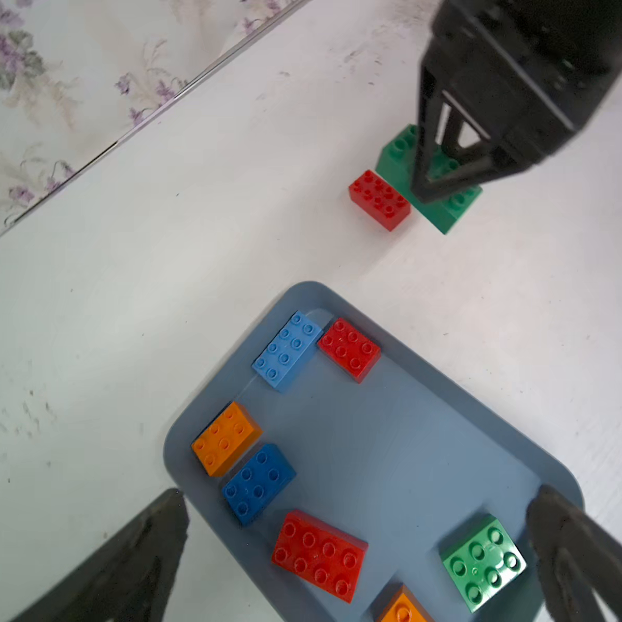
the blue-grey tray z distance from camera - 296 mm.
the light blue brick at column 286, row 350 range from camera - 317 mm.
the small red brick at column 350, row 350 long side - 53 mm.
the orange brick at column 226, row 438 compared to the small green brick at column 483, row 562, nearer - The small green brick.
